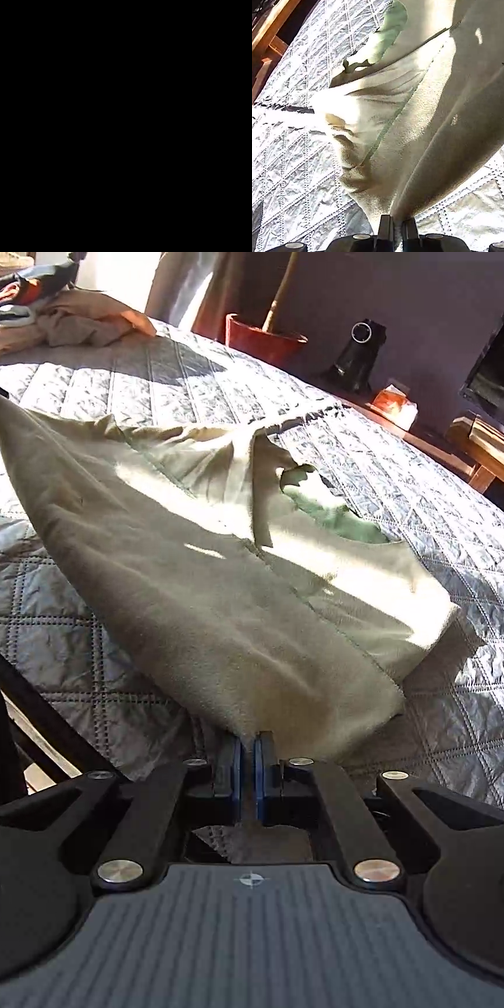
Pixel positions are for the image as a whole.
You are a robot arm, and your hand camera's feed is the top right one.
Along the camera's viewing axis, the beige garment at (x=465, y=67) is 0.26 meters out.
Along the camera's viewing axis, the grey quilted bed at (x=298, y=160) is 0.40 meters out.
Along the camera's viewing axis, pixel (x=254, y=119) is 0.59 meters out.
